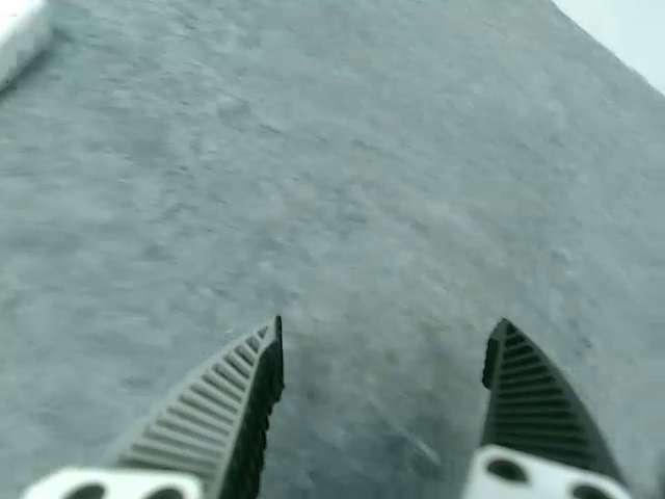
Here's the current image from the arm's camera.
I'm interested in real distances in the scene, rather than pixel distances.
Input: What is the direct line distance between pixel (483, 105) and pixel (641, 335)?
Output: 14.6 centimetres
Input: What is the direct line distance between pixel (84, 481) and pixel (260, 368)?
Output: 3.9 centimetres
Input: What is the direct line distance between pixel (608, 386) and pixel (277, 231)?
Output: 16.7 centimetres
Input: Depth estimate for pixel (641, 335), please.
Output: 23.7 centimetres
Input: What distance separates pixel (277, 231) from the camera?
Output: 18.8 centimetres
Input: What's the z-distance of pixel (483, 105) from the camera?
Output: 26.4 centimetres
